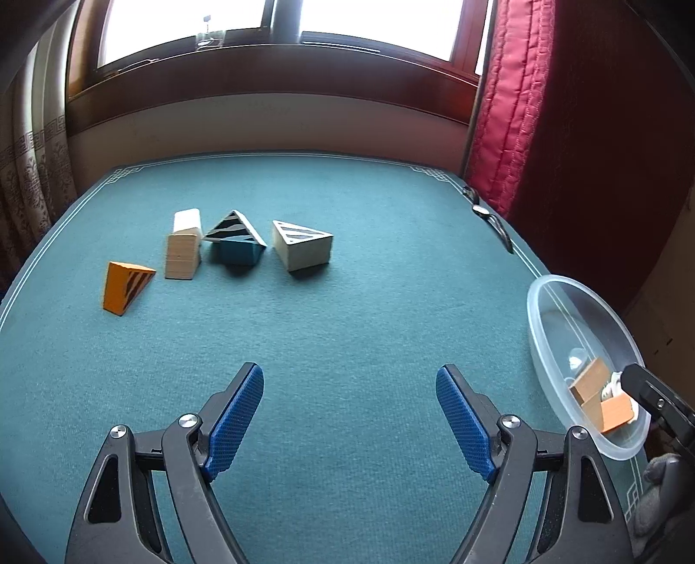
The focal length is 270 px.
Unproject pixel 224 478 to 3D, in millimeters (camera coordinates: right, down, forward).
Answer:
(-66, 99, 106)

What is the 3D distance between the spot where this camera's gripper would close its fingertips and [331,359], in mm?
45

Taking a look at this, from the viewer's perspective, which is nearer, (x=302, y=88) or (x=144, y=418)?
(x=144, y=418)

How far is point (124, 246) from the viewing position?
0.706ft

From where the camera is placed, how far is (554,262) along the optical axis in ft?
1.522

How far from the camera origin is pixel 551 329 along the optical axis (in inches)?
8.92

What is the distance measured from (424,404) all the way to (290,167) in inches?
15.61

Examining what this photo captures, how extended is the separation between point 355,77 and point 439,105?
0.197 metres

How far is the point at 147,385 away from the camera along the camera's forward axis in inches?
5.14

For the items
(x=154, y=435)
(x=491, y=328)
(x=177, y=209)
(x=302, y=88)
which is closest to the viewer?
(x=154, y=435)

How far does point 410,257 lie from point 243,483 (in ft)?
0.805

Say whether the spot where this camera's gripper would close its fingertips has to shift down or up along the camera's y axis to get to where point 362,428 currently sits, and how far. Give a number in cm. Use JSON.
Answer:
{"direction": "down", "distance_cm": 4.5}

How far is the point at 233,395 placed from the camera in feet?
0.285

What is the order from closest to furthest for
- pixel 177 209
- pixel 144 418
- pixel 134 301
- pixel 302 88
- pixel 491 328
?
pixel 144 418 < pixel 134 301 < pixel 491 328 < pixel 177 209 < pixel 302 88

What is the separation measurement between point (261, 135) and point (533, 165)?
515 millimetres

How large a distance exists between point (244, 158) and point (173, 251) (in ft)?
0.985

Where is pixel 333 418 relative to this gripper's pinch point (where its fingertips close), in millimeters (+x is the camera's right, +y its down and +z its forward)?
(-8, 39, 14)

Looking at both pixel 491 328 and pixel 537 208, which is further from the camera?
pixel 537 208

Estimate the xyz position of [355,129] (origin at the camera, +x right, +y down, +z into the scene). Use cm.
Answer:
(1.8, -34.4, 48.3)

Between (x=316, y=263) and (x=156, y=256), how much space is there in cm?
16.4

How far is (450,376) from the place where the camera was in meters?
0.101

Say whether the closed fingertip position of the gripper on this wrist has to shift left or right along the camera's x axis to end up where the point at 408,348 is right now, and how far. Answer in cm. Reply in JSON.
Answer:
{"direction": "right", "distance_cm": 4.5}

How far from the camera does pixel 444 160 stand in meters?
0.547

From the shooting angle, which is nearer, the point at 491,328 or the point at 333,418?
the point at 333,418

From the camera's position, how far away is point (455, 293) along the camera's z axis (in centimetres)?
24.0

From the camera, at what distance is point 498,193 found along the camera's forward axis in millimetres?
408

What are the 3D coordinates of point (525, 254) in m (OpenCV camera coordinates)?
(0.263, -0.058, 0.327)
